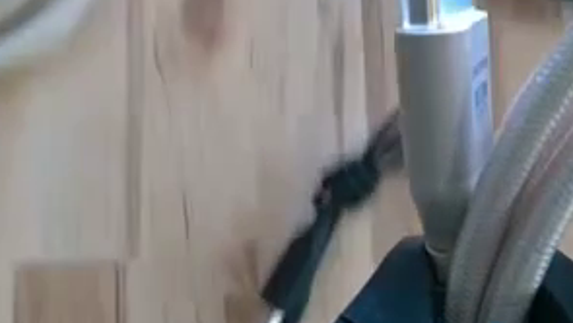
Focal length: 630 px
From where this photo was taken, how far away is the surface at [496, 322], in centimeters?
8.3 cm
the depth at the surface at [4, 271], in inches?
10.3 in
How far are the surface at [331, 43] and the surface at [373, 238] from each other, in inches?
3.3 in
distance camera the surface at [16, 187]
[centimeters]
26.7 cm
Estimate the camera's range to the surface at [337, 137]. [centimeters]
25.9 cm
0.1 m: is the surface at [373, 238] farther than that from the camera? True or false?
true
